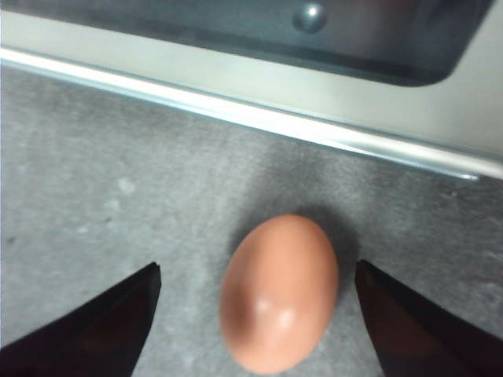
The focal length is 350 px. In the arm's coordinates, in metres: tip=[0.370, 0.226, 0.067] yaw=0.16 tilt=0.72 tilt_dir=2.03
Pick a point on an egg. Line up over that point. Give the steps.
Egg: at (279, 293)
Where the gripper would land: (264, 273)
Gap right in the image ≈ 0.005 m
Gap up in the image ≈ -0.007 m
Image right, in the arm's axes = (cos(yaw), sin(yaw)) = (cos(0.16), sin(0.16)) = (0.987, 0.159)
Image up, in the arm's axes = (-sin(yaw), cos(yaw)) = (-0.159, 0.987)
Move = gap right × image right + gap up × image up = 0.005 × (0.987, 0.159) + (-0.007) × (-0.159, 0.987) = (0.006, -0.006) m
Target = tip + move = (0.370, 0.226) + (0.006, -0.006) = (0.376, 0.220) m
Length of the move = √(0.006² + (-0.006)²) = 0.008 m
Lined up already (within 0.02 m)? 0.008 < 0.02, so yes
